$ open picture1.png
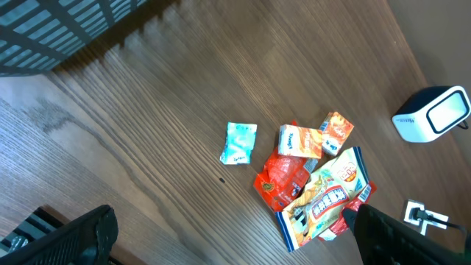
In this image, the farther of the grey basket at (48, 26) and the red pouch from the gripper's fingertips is the red pouch.
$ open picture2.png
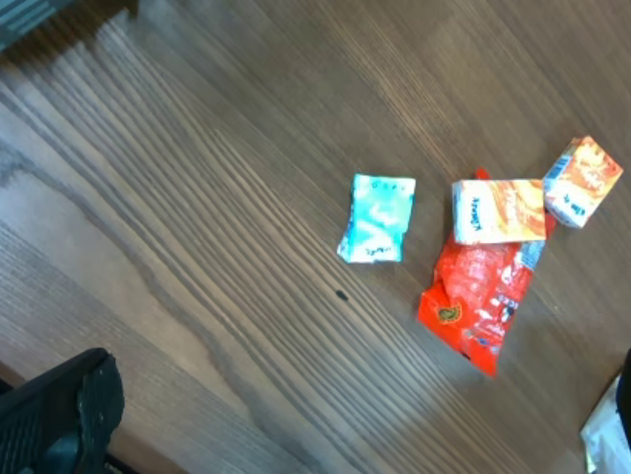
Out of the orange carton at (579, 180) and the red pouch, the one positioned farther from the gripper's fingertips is the orange carton.
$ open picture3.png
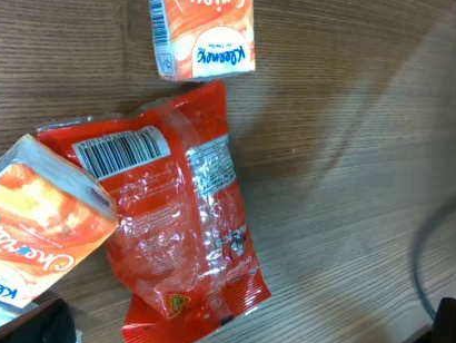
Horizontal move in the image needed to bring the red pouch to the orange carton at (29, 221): left.
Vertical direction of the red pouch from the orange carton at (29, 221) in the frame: up
